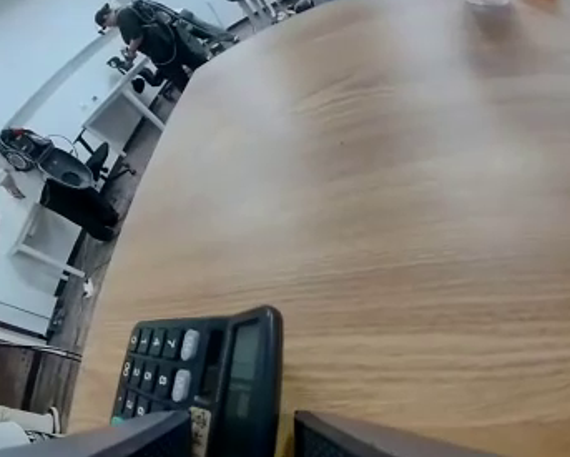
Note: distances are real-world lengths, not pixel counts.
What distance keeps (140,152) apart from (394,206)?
10.017ft

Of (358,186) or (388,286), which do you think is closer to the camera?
(388,286)

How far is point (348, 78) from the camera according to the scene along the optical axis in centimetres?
21.4

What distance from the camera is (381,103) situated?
0.177 m

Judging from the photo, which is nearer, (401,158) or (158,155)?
(401,158)

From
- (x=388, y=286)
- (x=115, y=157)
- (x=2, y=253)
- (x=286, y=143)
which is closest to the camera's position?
(x=388, y=286)

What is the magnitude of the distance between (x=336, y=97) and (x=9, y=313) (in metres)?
3.033

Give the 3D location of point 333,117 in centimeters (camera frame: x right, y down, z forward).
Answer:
(3.7, -8.3, 19.1)

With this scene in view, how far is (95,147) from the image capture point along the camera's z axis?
2.354m

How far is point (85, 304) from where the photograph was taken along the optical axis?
1.666m

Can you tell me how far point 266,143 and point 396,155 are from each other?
0.342 feet

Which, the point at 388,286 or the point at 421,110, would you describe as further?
the point at 421,110

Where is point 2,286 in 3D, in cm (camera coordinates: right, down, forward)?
(-262.0, 38.1, 143.6)

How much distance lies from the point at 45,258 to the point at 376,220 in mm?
2839

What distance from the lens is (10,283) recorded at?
151.5cm

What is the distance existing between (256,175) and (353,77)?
122mm

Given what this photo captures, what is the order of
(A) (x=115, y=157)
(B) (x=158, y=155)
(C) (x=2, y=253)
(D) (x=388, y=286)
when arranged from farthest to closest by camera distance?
(A) (x=115, y=157) > (C) (x=2, y=253) > (B) (x=158, y=155) > (D) (x=388, y=286)

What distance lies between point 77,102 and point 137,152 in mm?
931

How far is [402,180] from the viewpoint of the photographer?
0.136 meters

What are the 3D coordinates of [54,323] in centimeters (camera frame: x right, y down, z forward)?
(-235.5, 86.3, 178.9)

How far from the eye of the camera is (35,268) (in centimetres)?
176.3

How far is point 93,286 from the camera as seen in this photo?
5.685 ft

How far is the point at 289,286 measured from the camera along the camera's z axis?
129 mm
